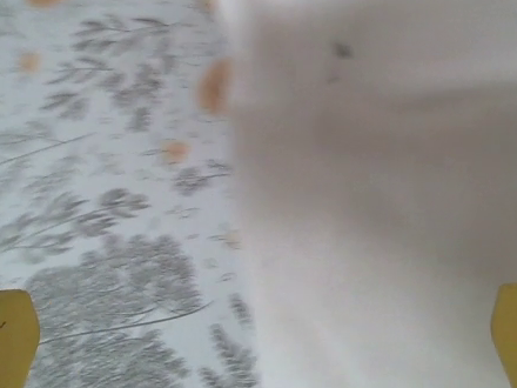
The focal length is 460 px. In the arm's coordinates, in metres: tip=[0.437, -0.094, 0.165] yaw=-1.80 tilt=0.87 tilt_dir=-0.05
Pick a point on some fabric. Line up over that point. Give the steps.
Fabric: pixel (427, 8)
Spot straight below the gripper: (326, 323)
Error right in the image ≈ 0.058 m
Error up in the image ≈ 0.114 m
Image right, in the arm's axes = (cos(yaw), sin(yaw)) = (cos(-1.80), sin(-1.80)) = (-0.227, -0.974)
Image up, in the arm's axes = (-sin(yaw), cos(yaw)) = (0.974, -0.227)
Move = error right · image right + error up · image up = 0.058 · (-0.227, -0.974) + 0.114 · (0.974, -0.227) = (0.098, -0.082) m
Goal = tip + move = (0.437, -0.094) + (0.098, -0.082) = (0.535, -0.176) m
Distance to move = √(0.098² + (-0.082)²) = 0.128 m
Lined up to begin with (within 0.02 m)? 0.128 ≥ 0.02, so no
